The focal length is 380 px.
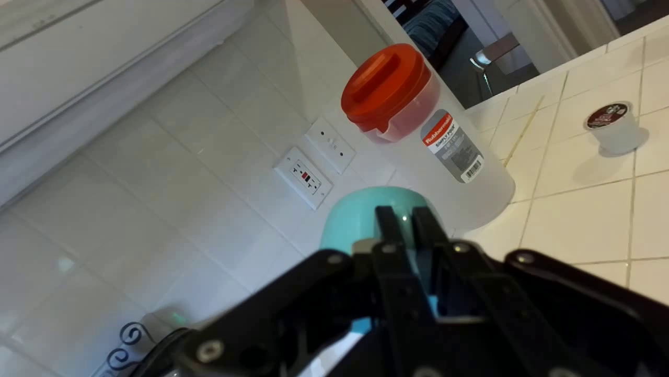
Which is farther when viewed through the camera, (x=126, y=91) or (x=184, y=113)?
(x=184, y=113)

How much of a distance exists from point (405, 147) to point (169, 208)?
359 millimetres

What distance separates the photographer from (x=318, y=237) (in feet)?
2.36

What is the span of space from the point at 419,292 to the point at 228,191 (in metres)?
0.57

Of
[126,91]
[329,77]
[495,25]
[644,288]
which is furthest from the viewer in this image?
[495,25]

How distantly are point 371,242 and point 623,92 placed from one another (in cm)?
54.8

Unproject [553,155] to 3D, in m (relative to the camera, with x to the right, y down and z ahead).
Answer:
(0.299, -0.046, 0.529)

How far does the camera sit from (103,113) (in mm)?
509

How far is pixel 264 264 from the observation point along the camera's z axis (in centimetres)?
64.3

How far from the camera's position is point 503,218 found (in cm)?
50.7

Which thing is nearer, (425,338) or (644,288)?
(425,338)

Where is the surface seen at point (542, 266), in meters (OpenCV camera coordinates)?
(0.062, 0.023, 0.116)

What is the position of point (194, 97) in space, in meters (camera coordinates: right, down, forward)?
(-0.235, -0.152, 0.634)

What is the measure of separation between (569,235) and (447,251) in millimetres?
359

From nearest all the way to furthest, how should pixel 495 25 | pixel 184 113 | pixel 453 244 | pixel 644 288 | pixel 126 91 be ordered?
pixel 453 244
pixel 644 288
pixel 126 91
pixel 184 113
pixel 495 25

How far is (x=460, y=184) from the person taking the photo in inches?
19.46

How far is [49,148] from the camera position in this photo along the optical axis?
464mm

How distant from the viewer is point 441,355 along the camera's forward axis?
0.242 feet

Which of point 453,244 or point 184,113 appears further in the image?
point 184,113

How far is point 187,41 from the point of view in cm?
57.9

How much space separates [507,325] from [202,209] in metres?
0.57

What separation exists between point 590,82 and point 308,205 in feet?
1.64

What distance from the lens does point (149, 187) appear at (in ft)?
1.85
